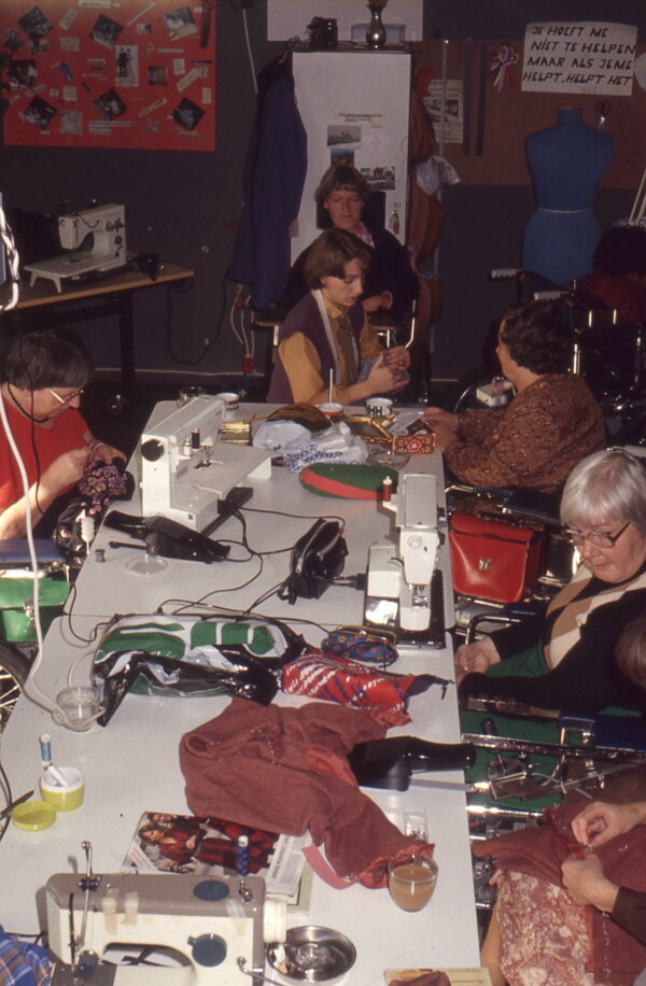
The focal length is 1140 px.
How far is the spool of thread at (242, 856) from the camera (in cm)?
162.1
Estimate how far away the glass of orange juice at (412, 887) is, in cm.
176.8
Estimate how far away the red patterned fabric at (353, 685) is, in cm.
230.7
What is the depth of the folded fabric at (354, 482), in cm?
337.9
